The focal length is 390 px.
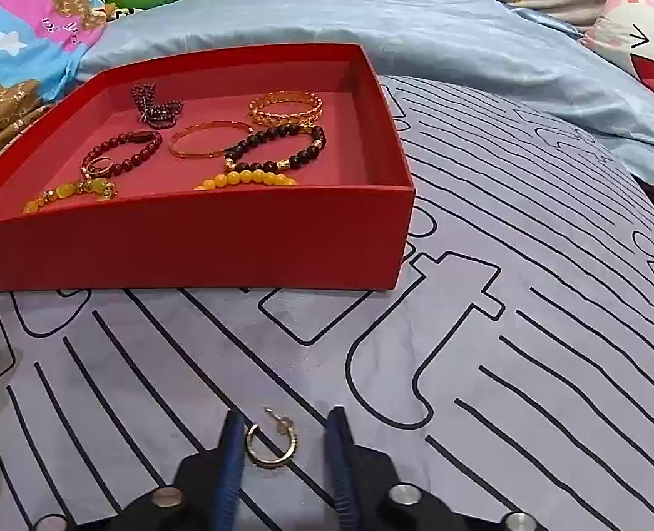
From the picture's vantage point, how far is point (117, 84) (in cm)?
30.1

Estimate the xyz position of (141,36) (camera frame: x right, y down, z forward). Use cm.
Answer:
(-25.5, -35.2, 45.2)

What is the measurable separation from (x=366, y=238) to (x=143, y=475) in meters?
0.11

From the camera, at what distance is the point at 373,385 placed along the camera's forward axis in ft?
0.43

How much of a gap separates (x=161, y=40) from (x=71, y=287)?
0.43 meters

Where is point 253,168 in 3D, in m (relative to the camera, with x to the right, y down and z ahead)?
(-0.041, -0.057, 0.218)

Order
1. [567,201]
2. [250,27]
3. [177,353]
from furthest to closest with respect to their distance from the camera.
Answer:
[250,27], [567,201], [177,353]

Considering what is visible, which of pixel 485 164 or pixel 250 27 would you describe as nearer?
pixel 485 164

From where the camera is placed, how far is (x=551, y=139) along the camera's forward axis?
29.5cm

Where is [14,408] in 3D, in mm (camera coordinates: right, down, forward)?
(-132, 56, 116)

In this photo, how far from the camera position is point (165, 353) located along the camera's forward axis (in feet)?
0.46

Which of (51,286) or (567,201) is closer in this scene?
(51,286)

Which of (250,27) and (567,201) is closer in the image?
(567,201)

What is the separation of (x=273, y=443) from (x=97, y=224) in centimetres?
10.4

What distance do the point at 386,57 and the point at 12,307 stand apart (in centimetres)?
45.8

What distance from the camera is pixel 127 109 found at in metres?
0.32

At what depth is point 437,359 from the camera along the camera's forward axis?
14.0 centimetres

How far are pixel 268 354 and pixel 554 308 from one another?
0.13 m

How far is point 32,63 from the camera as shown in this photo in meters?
0.40

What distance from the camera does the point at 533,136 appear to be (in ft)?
0.96

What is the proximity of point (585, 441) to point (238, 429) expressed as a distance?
0.13 meters

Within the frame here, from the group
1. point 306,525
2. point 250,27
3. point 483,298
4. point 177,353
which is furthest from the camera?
point 250,27

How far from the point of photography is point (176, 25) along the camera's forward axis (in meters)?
0.49
